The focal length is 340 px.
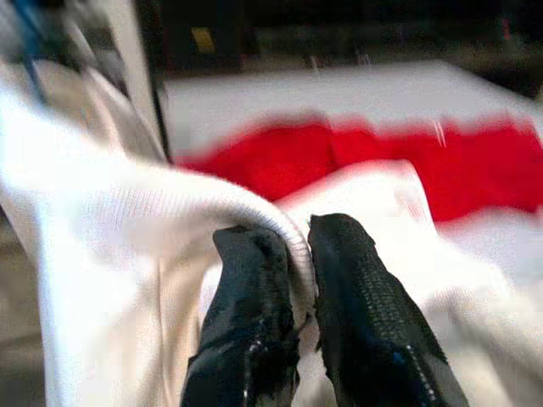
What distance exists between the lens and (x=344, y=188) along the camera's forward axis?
0.360 m

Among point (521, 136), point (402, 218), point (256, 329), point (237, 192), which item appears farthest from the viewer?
point (521, 136)

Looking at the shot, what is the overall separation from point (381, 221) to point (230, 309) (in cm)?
31.2

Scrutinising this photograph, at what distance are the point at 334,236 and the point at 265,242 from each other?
0.052 feet

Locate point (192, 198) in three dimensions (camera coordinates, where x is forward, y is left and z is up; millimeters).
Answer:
(88, 20, 0)

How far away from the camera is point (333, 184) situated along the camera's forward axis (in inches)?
14.61

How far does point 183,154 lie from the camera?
1.705 ft

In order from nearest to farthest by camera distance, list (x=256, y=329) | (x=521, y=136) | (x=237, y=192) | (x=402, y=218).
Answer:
(x=256, y=329), (x=237, y=192), (x=402, y=218), (x=521, y=136)

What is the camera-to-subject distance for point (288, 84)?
83.2 centimetres

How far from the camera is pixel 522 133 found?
18.53 inches

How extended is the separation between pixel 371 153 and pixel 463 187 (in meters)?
0.118

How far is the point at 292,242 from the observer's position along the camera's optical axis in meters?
0.085

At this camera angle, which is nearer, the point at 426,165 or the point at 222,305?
the point at 222,305

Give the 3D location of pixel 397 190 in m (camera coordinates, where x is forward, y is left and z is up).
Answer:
(0.364, -0.135, 0.009)

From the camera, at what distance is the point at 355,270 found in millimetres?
67

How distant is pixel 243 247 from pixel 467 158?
1.475 feet

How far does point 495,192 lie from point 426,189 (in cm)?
8.3

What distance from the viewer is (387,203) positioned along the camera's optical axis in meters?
0.357

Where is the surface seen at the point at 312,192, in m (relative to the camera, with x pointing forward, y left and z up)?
(0.387, -0.047, 0.007)

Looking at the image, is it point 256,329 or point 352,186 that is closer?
point 256,329

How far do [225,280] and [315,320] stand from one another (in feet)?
0.091

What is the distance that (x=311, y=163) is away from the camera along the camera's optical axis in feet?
1.334

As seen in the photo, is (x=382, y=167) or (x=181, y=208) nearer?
(x=181, y=208)
